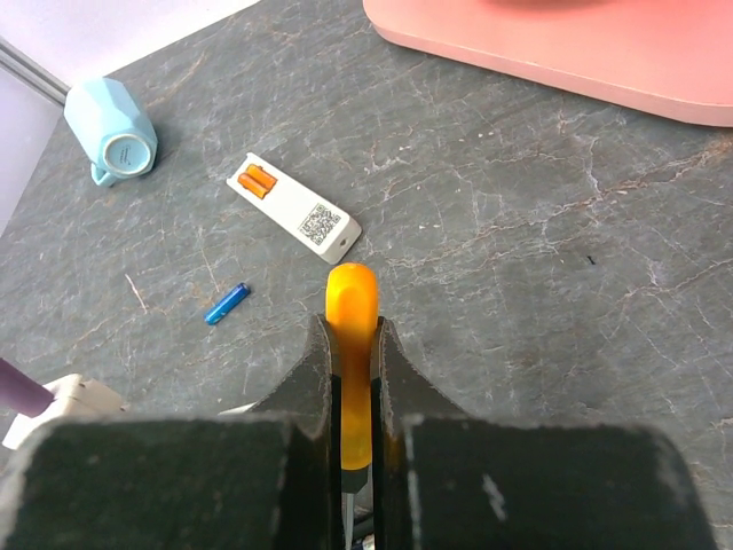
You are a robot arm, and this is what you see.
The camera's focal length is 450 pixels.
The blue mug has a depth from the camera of 458 mm.
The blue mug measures 73 mm across.
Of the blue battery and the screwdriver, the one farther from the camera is the blue battery.
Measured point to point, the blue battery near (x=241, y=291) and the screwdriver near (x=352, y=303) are 239 mm apart.
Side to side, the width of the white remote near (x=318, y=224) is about 35 mm.
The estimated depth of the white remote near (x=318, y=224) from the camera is 319 mm.
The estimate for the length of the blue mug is 118 mm.
